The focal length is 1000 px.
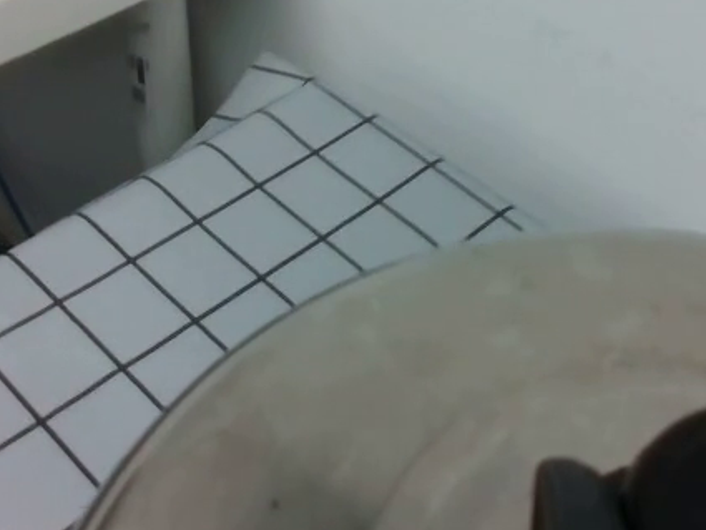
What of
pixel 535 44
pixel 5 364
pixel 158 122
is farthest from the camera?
pixel 158 122

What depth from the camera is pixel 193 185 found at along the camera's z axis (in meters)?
0.515

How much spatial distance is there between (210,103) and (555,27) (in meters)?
0.320

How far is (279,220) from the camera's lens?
0.503m

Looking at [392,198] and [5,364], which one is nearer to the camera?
[5,364]

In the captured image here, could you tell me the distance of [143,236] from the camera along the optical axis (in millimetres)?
489

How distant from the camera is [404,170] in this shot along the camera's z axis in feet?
1.754

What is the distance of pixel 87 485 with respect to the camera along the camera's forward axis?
398 mm

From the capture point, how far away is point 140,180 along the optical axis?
20.40 inches

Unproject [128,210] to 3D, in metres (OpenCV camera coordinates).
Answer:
(-0.111, -0.027, 0.500)

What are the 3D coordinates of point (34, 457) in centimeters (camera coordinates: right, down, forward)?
(-12.7, 7.7, 40.5)

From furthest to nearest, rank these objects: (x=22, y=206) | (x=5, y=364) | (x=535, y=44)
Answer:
1. (x=22, y=206)
2. (x=535, y=44)
3. (x=5, y=364)

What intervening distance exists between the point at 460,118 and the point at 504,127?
27 mm

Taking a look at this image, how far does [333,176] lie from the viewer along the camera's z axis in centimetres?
52.8

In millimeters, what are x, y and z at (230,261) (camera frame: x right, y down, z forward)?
(-59, -2, 482)

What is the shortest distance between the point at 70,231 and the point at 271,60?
172mm

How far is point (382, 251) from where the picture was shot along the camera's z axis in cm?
49.4

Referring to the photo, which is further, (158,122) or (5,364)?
(158,122)

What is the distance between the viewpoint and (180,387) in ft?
1.418

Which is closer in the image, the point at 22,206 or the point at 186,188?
the point at 186,188

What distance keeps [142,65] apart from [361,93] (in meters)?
0.150

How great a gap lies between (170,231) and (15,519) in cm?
16.0

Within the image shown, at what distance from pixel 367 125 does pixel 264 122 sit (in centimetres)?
5.7
